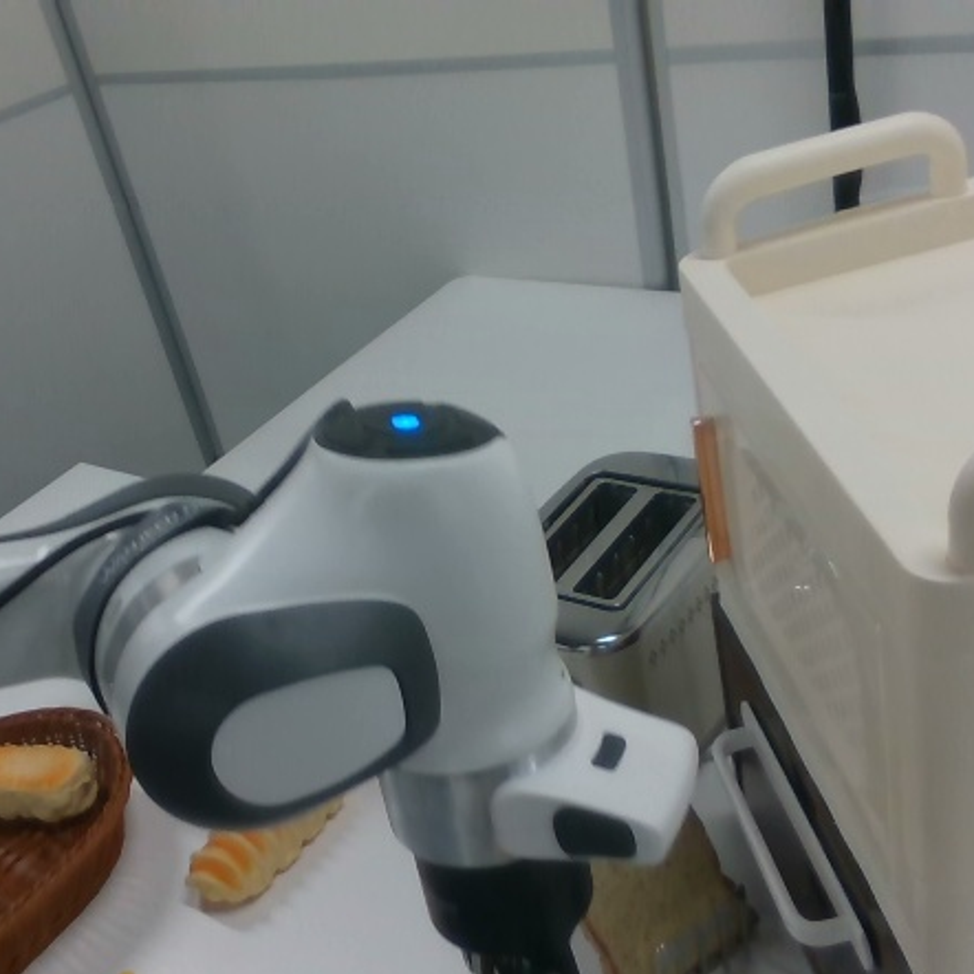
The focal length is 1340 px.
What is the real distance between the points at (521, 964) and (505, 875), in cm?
5.4
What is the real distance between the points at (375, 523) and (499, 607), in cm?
5.8
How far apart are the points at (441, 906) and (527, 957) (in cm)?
4.2
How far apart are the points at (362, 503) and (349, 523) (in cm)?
0.8
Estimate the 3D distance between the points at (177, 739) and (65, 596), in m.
0.119
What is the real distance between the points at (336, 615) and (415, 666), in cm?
3.5
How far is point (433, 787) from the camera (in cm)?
51.9
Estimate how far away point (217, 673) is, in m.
0.449
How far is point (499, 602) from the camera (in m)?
0.487
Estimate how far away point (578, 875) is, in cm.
56.4
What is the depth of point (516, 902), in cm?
54.9
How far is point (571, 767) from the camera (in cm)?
52.1
